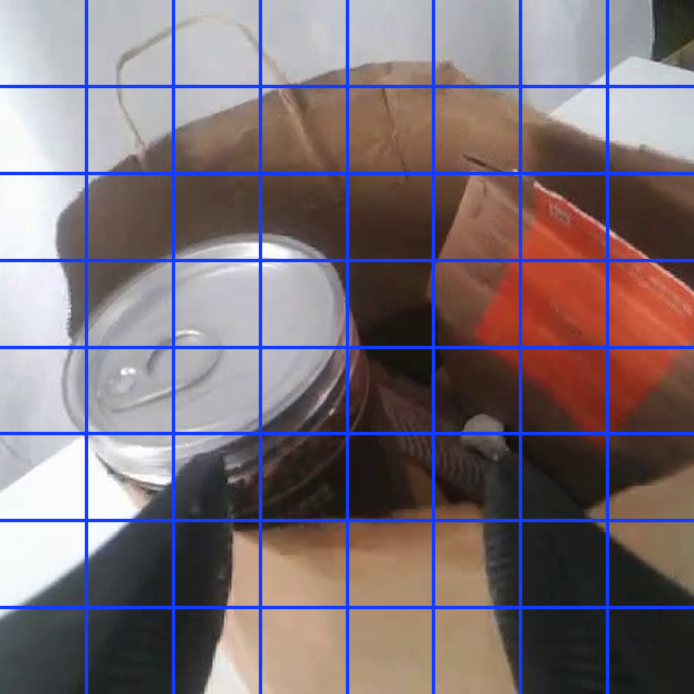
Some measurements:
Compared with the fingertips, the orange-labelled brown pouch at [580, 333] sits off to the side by 8 cm to the right.
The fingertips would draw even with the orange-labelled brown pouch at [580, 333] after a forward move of 14 cm.
